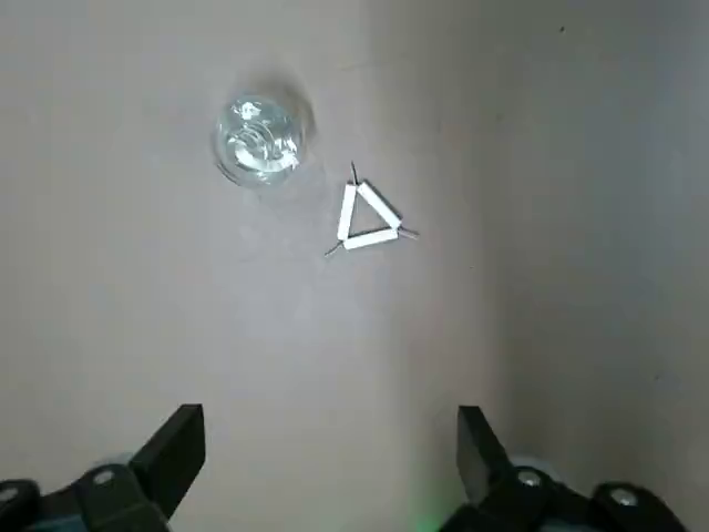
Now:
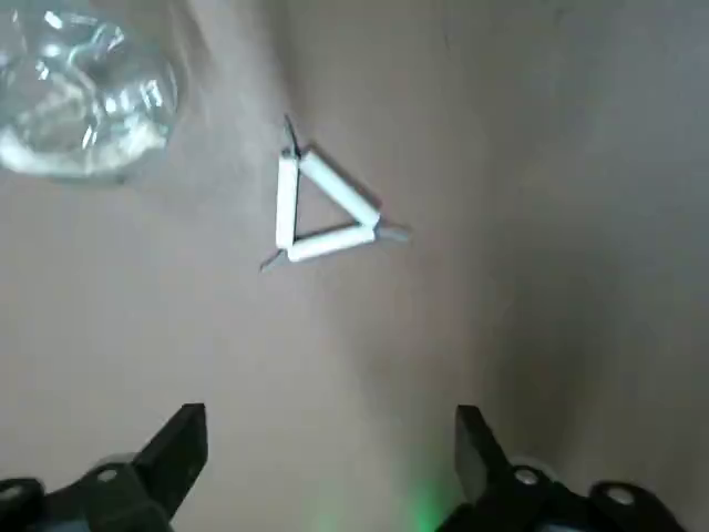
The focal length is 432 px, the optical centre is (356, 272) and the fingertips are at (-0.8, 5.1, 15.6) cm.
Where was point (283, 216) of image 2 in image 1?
[344, 220]
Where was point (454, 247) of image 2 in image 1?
[447, 247]
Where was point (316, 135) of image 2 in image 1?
[367, 175]
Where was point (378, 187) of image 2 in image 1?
[401, 207]
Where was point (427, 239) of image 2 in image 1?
[431, 240]
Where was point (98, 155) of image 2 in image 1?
[270, 164]
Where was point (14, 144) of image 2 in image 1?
[246, 152]
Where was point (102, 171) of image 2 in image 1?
[271, 172]
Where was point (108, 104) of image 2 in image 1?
[274, 144]
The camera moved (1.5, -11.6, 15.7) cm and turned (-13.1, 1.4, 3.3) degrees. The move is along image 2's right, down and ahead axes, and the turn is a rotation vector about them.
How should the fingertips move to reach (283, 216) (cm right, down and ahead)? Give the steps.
Match in image 1: (344, 220)
Lens distortion: small
Without the rotation = (344, 220) rotated by (13.1, -1.4, -3.3) degrees = (326, 116)
Disparity in y = 116 - 216 = -100 px
Pixels from centre = 116 - 272 = -156 px
Depth = (focal length × move down - pixels from centre × move ahead) / disparity = (432 × (-11.6) - (-156) × 15.7) / (-100) = (-5011.2 - (-2449.2)) / (-100) = -2562 / (-100) = 25.6 cm
Right of the camera = (x - centre x) × depth / focal length = (283 - 356) × 25.6 / 432 = -4.3 cm
Down from the camera = (y - centre y) × depth / focal length = (216 - 272) × 25.6 / 432 = -3.3 cm
From the fingertips = (right, down, depth) - fingertips = (-4.3, -3.3, 25.6) - (-0.8, 5.1, 15.6) = (-3.5, -8.4, 10.0) cm
Between the fingers? no
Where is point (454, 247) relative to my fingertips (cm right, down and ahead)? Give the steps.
Match in image 1: (447, 247)
Lens distortion: small
Without the rotation = (447, 247) rotated by (13.1, -1.4, -3.3) degrees = (435, 140)
Disparity in y = 140 - 247 = -107 px
Pixels from centre = 140 - 272 = -132 px
Depth = (focal length × move down - pixels from centre × move ahead) / disparity = (432 × (-11.6) - (-132) × 15.7) / (-107) = (-5011.2 - (-2072.4)) / (-107) = -2938.8 / (-107) = 27.5 cm
Right of the camera = (x - centre x) × depth / focal length = (454 - 356) × 27.5 / 432 = 6.2 cm
Down from the camera = (y - centre y) × depth / focal length = (247 - 272) × 27.5 / 432 = -1.6 cm
From the fingertips = (right, down, depth) - fingertips = (6.2, -1.6, 27.5) - (-0.8, 5.1, 15.6) = (7.0, -6.7, 11.9) cm
Between the fingers? no
